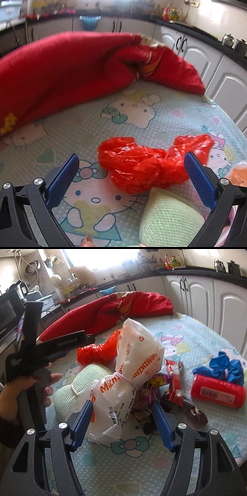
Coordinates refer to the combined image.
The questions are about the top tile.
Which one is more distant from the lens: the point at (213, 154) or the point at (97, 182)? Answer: The point at (213, 154)
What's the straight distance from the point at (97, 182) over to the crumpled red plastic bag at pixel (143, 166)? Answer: About 0.067 m
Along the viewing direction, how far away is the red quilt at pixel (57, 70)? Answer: About 0.172 m
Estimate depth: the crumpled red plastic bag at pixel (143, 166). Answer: About 0.118 m
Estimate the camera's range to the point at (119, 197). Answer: About 0.138 m
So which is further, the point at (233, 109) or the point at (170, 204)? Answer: The point at (233, 109)
